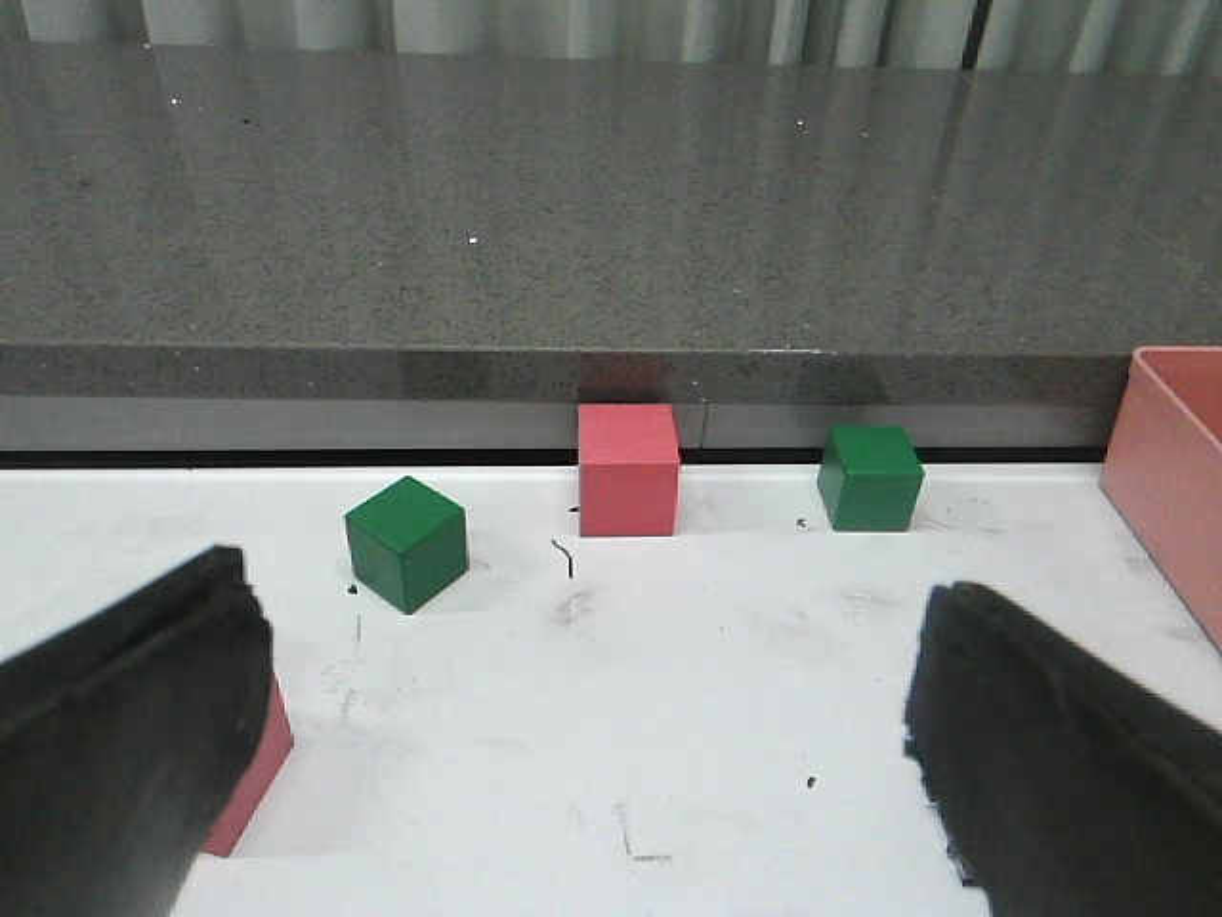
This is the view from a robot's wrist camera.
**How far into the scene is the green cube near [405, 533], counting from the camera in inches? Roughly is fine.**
Roughly 20 inches.

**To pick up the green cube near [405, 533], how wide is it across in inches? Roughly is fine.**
Roughly 3 inches.

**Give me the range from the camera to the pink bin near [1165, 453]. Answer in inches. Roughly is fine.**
Roughly 22 inches.

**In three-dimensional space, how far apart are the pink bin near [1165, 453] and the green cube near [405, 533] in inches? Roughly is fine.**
Roughly 18 inches.

